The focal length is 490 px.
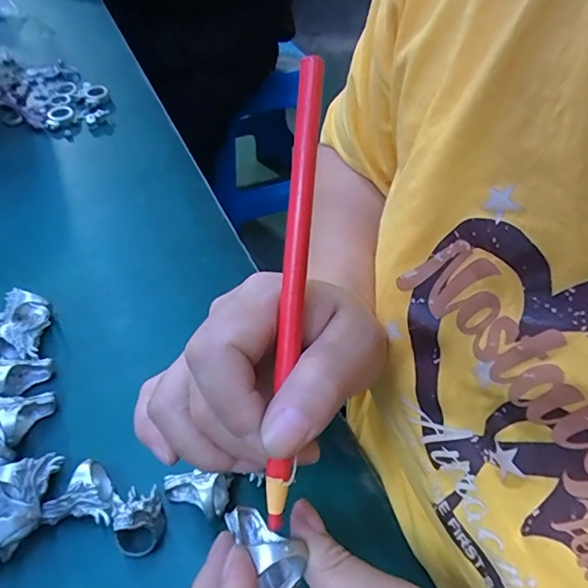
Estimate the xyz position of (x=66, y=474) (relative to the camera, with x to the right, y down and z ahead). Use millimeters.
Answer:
(-135, 107, 293)

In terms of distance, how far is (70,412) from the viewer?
0.320m

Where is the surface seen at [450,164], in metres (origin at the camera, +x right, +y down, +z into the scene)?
(0.060, -0.049, 0.188)

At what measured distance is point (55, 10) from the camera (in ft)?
2.122

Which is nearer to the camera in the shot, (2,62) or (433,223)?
(433,223)

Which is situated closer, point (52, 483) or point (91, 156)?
point (52, 483)

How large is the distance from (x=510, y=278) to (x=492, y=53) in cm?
7.8

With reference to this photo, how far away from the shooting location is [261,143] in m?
1.551

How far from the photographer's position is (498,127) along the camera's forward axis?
0.569 ft

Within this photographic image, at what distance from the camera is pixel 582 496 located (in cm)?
15.8

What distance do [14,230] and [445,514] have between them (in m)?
0.411

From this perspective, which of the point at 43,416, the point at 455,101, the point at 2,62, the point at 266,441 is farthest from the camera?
the point at 2,62

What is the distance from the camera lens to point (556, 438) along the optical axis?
0.167 metres

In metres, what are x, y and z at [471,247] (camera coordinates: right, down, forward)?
(0.068, -0.018, 0.187)

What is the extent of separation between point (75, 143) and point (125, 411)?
0.300m

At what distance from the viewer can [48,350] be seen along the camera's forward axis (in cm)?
34.5

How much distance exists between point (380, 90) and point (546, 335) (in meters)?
0.142

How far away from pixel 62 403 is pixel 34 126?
12.48 inches

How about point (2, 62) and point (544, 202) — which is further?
point (2, 62)

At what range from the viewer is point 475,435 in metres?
0.197

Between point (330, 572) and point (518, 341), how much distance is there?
0.107m

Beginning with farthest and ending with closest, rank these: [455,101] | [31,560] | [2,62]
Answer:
1. [2,62]
2. [31,560]
3. [455,101]

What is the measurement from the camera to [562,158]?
0.155 metres
